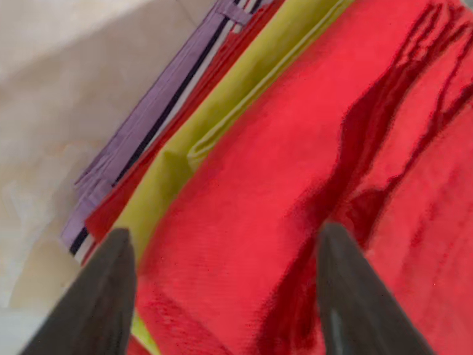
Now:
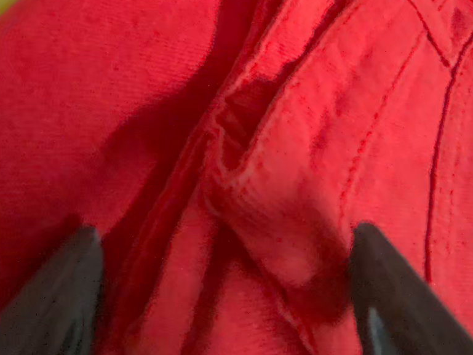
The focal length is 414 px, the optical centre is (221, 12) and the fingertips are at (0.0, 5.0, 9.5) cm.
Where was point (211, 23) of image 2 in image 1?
[337, 143]
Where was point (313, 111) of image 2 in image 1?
[412, 215]
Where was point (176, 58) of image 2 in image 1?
[314, 169]
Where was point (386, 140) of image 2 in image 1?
[471, 245]
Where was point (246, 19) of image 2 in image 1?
[360, 142]
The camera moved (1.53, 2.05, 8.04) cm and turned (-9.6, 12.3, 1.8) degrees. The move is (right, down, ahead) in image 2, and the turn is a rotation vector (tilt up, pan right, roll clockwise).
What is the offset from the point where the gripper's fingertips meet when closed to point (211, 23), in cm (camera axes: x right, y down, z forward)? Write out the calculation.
Same point in image 1: (337, 143)
Lens distortion: small, but non-square pixels can throw off triangulation
Estimated depth ≈ 12.8 cm
Right of the camera = (x - centre x) · depth / focal length = (211 - 221) · 12.8 / 414 = -0.3 cm
Down from the camera = (y - centre y) · depth / focal length = (23 - 12) · 12.8 / 414 = 0.3 cm
Offset = (right, down, depth) - fingertips = (-0.3, 0.3, 12.8) - (0.0, 5.0, 9.5) = (-0.3, -4.7, 3.3) cm
If I closed now, would that point be between the fingertips? no
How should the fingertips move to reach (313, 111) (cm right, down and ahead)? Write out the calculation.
Same point in image 1: (412, 215)
Lens distortion: small
Corrected for the turn = (412, 215) rotated by (9.6, -12.3, -1.8) degrees = (309, 120)
Parallax in y = 120 - 111 = 9 px, too small to triangulate
Estimated depth ≈ 11.9 cm
Right of the camera ≈ 2.6 cm
Down from the camera ≈ 2.7 cm
Offset = (right, down, depth) - fingertips = (2.6, 2.7, 11.9) - (0.0, 5.0, 9.5) = (2.6, -2.3, 2.4) cm
If I closed now, would that point be between the fingertips? no
